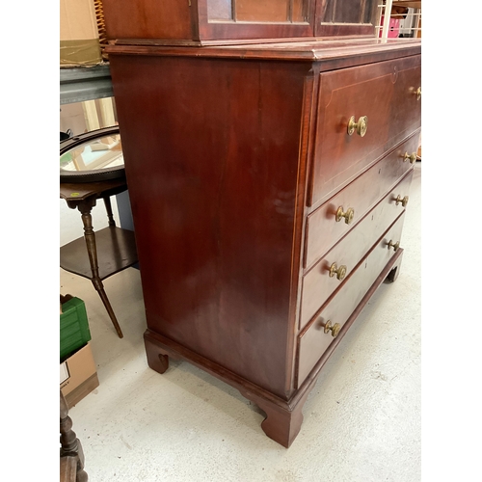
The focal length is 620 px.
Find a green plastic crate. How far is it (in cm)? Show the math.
Position in the image: (73, 327)
Edges: (67, 356), (76, 298)
Size in pixels = √((76 − 67)² + (356 − 298)²) = 59 px
True size ≈ 19.0 cm
Distance from the camera = focal length × true size ÷ size in pixels = 620 × 19.0 ÷ 59 = 199.7 cm
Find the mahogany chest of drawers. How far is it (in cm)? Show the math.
Position in the image: (264, 200)
Edges: (264, 429), (287, 41)
Size in pixels = √((287 − 264)² + (429 − 41)²) = 389 px
True size ≈ 108.2 cm
Distance from the camera = focal length × true size ÷ size in pixels = 620 × 108.2 ÷ 389 = 172.5 cm
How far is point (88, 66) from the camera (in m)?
1.755
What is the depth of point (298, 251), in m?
1.619
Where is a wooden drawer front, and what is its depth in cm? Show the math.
Position in the image: (345, 301)
Edges: (299, 386), (403, 212)
Size in pixels = √((403 − 299)² + (386 − 212)²) = 203 px
True size ≈ 67.0 cm
Distance from the camera = focal length × true size ÷ size in pixels = 620 × 67.0 ÷ 203 = 204.6 cm
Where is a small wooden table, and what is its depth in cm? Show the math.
Position in the image: (100, 243)
Edges: (89, 183), (120, 337)
Size in pixels = √((120 − 89)² + (337 − 183)²) = 157 px
True size ≈ 60.1 cm
Distance from the camera = focal length × true size ÷ size in pixels = 620 × 60.1 ÷ 157 = 237.3 cm
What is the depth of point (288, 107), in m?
1.468
